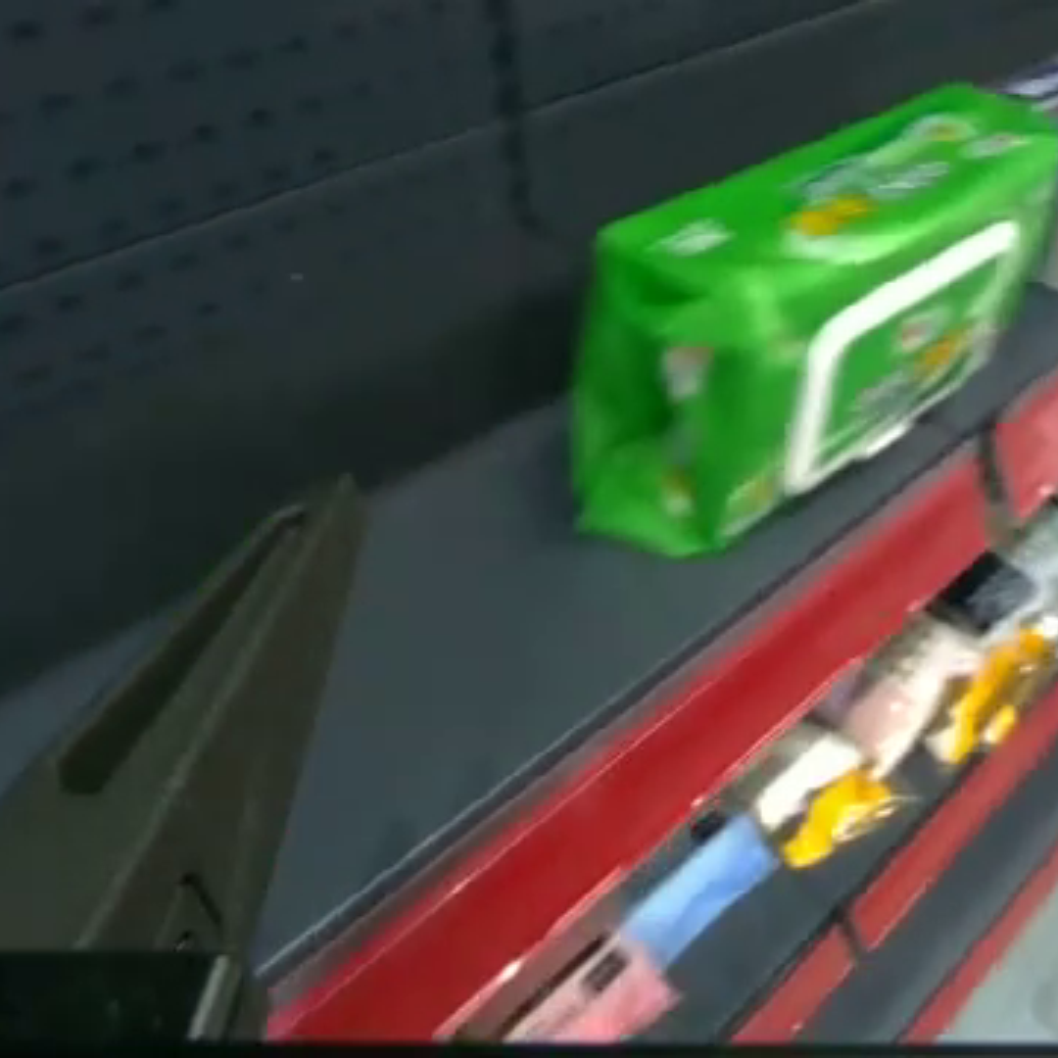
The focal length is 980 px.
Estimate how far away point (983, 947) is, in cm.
102.4
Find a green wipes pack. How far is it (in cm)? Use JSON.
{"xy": [815, 310], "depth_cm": 28.3}
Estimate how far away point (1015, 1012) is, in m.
1.074
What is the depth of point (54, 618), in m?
0.345
